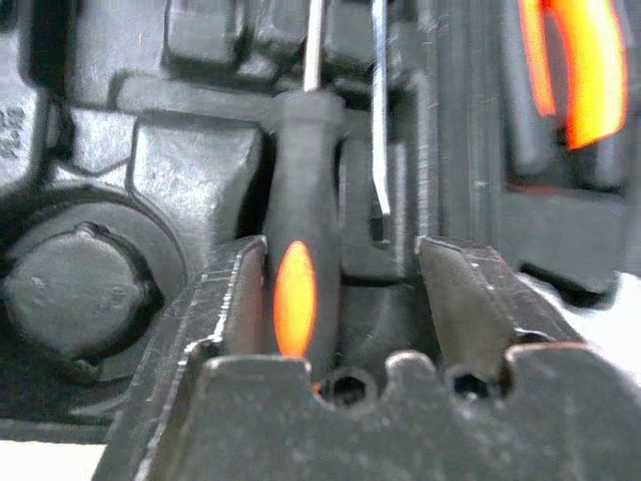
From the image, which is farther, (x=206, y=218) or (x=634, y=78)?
(x=634, y=78)

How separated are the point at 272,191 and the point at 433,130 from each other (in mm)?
53

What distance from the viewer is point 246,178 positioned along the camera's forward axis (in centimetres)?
10.5

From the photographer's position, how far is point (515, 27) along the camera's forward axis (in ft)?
0.422

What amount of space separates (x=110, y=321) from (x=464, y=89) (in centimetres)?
11.9

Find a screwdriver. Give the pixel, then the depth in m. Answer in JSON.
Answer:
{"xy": [297, 272], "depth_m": 0.096}

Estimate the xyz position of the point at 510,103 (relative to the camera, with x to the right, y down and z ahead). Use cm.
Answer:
(6.3, -4.3, 12.6)

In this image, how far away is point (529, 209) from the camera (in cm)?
12.3

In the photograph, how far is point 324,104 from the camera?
0.112 metres

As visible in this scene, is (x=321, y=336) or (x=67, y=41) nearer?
(x=321, y=336)

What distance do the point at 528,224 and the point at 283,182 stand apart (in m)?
0.077

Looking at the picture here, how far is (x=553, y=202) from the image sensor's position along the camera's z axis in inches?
4.94

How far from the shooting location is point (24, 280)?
0.087m

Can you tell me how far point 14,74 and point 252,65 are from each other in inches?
2.36

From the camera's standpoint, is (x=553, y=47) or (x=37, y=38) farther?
(x=553, y=47)

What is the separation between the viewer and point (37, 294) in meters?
0.087

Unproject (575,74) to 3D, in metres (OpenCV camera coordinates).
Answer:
(0.092, -0.058, 0.137)

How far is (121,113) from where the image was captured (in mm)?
109
